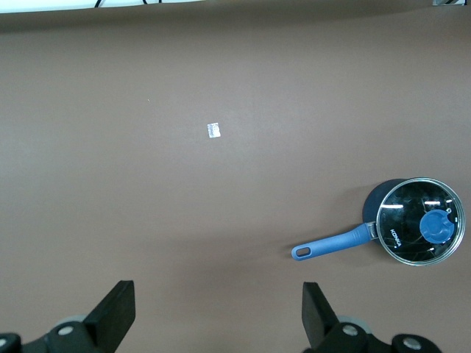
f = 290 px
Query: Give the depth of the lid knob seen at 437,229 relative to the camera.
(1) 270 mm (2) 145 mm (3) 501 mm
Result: 3
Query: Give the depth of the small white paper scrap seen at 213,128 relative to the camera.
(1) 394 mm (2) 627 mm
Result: 2
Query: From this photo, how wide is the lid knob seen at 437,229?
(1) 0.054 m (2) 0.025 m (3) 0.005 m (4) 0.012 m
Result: 1
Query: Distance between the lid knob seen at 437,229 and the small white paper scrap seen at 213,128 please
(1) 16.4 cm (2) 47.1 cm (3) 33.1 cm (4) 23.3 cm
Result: 2
